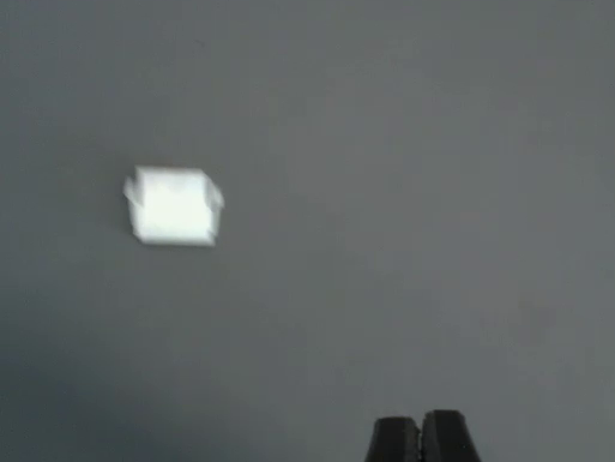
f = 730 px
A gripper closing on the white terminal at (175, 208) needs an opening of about 32 mm.
